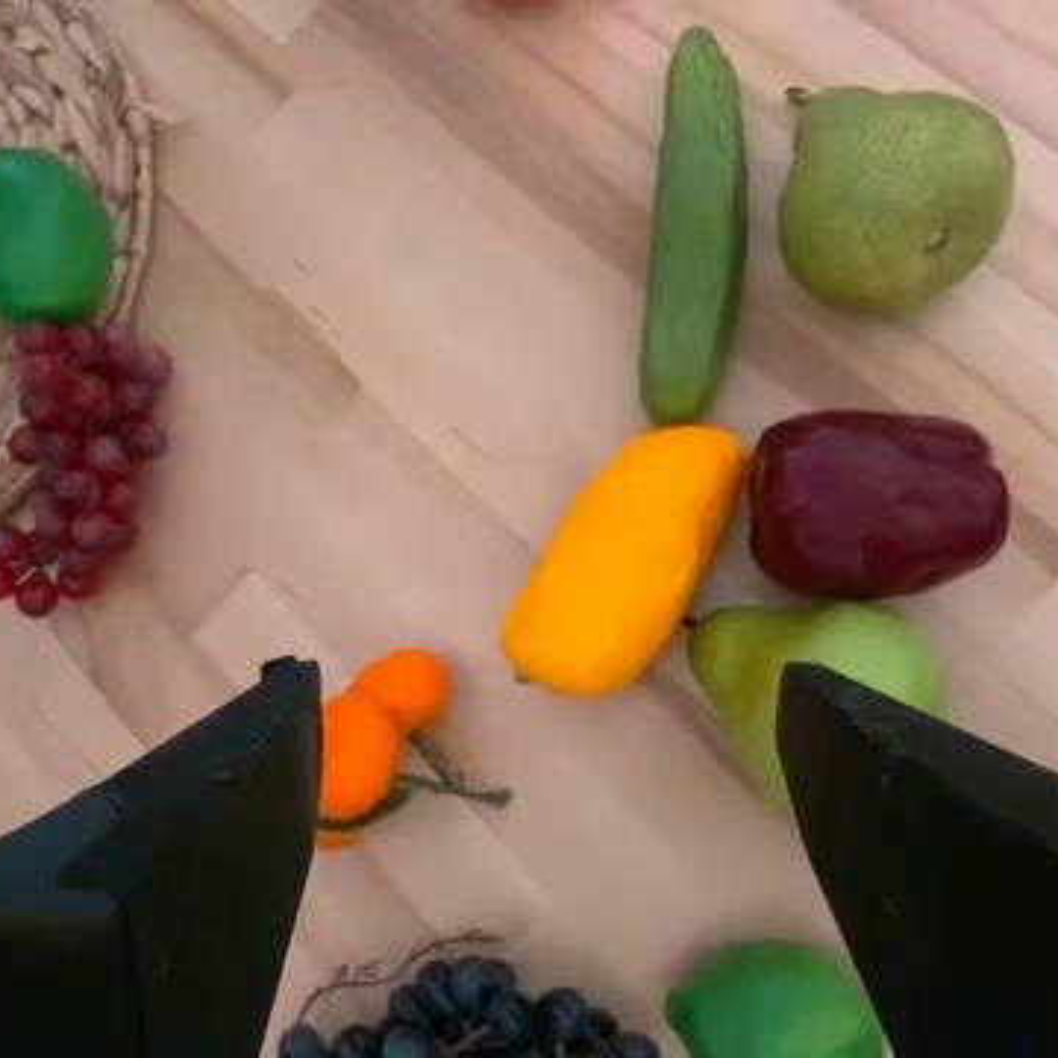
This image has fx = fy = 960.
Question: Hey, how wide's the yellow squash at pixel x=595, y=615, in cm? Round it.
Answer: About 5 cm.

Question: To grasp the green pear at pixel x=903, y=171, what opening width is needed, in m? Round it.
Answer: About 0.08 m.

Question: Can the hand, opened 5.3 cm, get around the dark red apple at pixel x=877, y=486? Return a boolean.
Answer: False

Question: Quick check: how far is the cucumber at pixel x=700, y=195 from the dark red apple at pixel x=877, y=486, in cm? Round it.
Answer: About 14 cm.

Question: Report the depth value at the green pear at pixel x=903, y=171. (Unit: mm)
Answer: About 315 mm.

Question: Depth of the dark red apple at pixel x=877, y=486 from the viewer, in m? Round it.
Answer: About 0.31 m.

